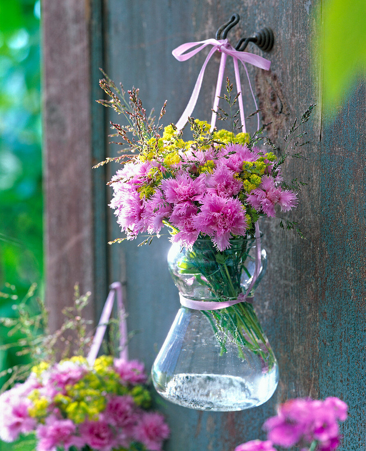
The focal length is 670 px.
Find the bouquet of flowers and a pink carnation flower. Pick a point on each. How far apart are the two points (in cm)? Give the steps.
Bouquet of flowers: at (196, 176), depth ≈ 52.5 cm
Pink carnation flower: at (221, 219), depth ≈ 49.1 cm
Difference across the image ≈ 3.8 cm
Depth difference = 52.5 - 49.1 = 3.4 cm
Distance = √(difference across the image² + depth difference²) = √(3.8² + 3.4²) = 5.1 cm
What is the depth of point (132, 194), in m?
0.53
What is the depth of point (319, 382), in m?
0.59
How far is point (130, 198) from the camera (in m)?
0.53
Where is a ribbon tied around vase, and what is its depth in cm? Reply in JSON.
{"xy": [187, 112], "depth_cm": 58.3}
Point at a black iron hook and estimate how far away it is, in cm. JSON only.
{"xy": [256, 39], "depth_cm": 62.3}
